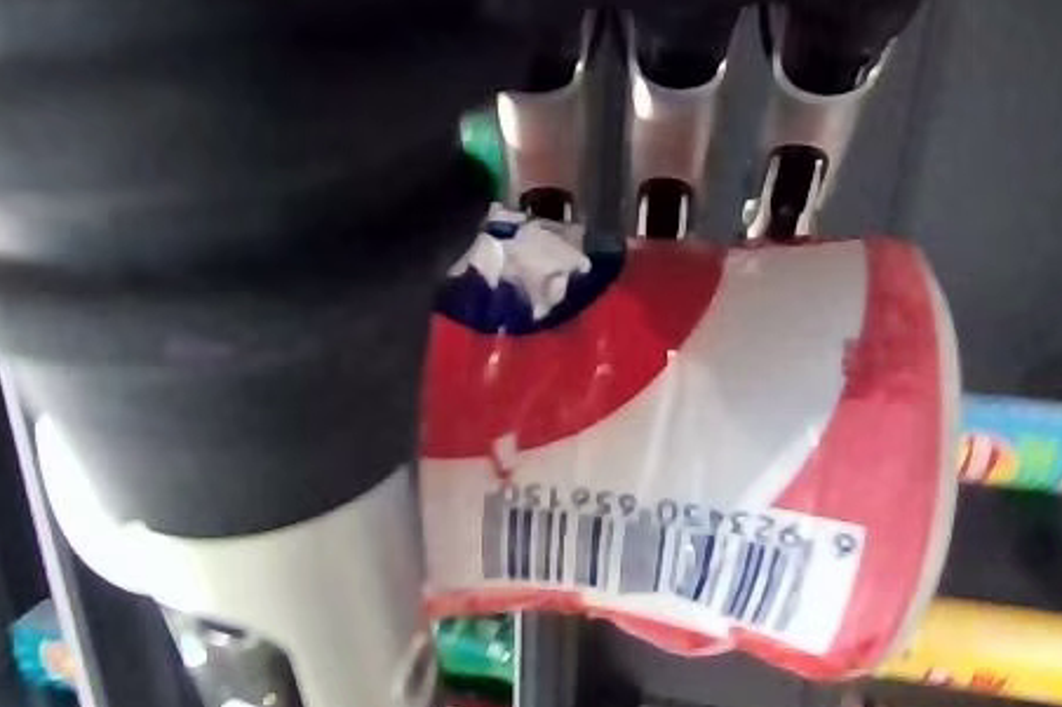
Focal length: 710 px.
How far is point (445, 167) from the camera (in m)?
0.061
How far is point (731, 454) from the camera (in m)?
0.090
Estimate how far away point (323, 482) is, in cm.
6.8
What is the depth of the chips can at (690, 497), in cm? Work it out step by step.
Real span ≈ 5.8 cm
Opposite edges: (690, 243), (690, 656)
Span in the image = 656 - 243 = 413 px
Distance from the camera = focal length * real span / span in the image = 710 * 5.8 / 413 = 10.0 cm
